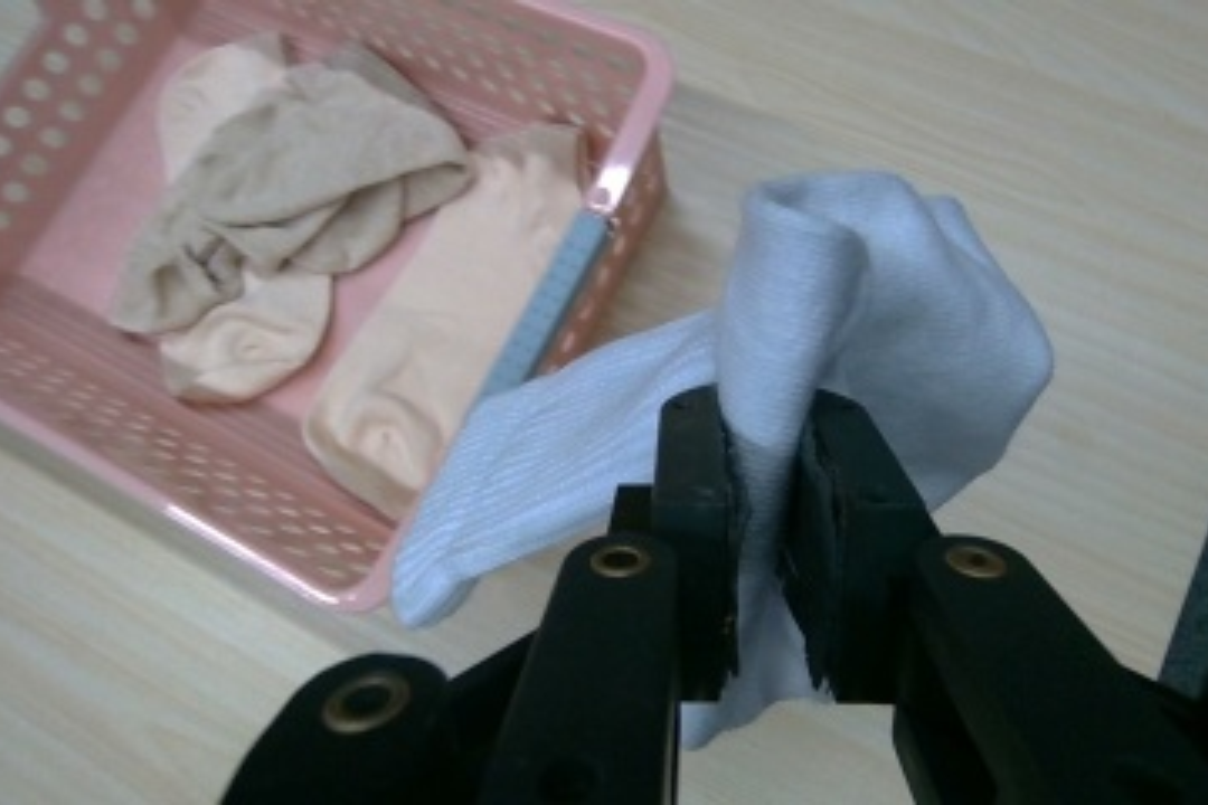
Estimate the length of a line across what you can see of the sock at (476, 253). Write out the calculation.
True span ~ 17.4 cm
Edges: (346, 484), (549, 125)
Span in pixels = sqrt((549 - 346)**2 + (484 - 125)**2) = 412 px
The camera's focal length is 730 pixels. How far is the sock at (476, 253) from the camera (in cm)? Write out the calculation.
Distance from the camera = focal length * true span / span in pixels = 730 * 17.4 / 412 = 30.8 cm
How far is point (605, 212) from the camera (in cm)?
23.3
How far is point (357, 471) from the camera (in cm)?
30.0
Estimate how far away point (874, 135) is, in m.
0.32
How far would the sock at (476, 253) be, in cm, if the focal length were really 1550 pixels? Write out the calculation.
Distance from the camera = focal length * true span / span in pixels = 1550 * 17.4 / 412 = 65.5 cm
